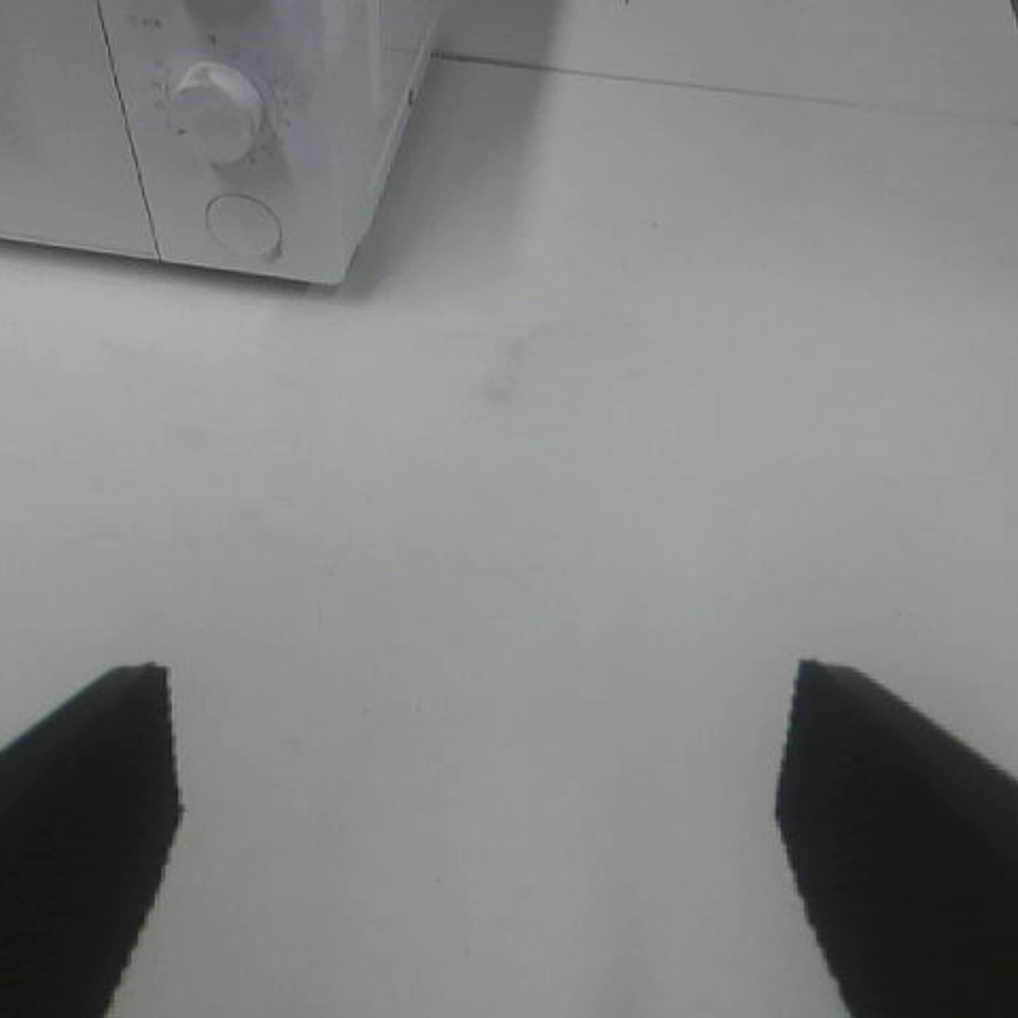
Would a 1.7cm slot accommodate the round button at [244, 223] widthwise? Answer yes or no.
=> No
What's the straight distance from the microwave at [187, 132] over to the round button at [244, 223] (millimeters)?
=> 58mm
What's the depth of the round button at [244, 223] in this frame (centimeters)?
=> 48.3cm
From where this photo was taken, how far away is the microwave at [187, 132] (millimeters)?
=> 432mm
